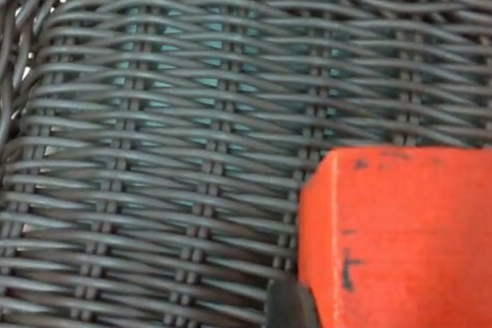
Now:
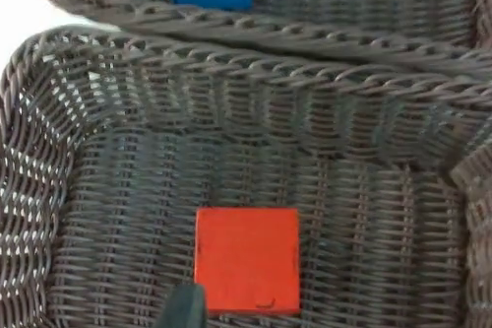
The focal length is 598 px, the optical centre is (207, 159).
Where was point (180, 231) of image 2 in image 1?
[256, 212]
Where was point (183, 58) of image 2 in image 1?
out of view
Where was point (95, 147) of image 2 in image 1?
[77, 25]
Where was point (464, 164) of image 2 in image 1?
out of view
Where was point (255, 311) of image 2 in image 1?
out of view
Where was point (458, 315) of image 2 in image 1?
out of view
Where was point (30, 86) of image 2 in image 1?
out of view
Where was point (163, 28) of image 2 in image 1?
out of view
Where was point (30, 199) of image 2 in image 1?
out of view
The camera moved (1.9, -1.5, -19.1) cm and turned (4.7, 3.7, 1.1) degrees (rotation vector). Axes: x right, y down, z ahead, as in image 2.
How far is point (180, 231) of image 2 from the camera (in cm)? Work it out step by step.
Match in image 1: (256, 212)
Lens distortion: small
Corrected for the turn = (256, 212) rotated by (-4.7, -3.7, -1.1) degrees = (219, 261)
Disparity in x = 219 - 180 = 39 px
Pixels from centre = 219 - 207 = 12 px
Depth = (focal length × move right - pixels from centre × move ahead) / disparity = (598 × 1.9 - 12 × (-19.1)) / 39 = (1136.2 - (-229.2)) / 39 = 1365.4 / 39 = 35.0 cm
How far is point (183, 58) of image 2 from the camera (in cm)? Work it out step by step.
Match in image 1: out of view, so can't triangulate
Estimated depth ≈ 32.2 cm
